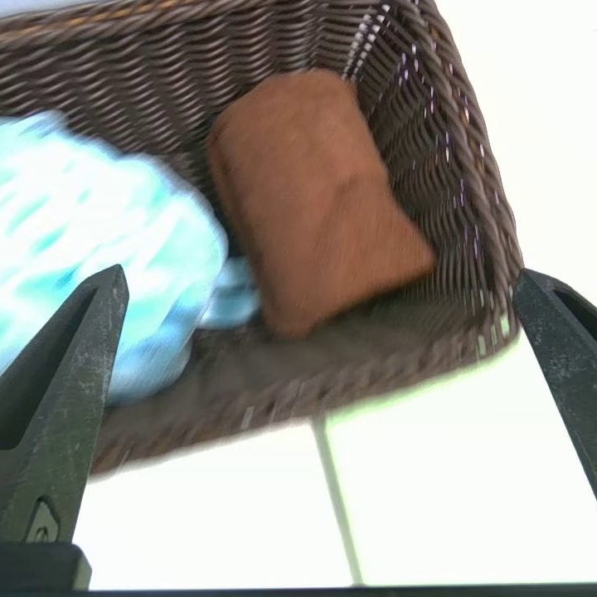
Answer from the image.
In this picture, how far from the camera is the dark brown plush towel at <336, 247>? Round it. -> 0.28 m from the camera.
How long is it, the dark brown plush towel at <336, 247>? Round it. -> 0.13 m end to end.
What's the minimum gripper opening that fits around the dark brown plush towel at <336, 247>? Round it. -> About 0.09 m.
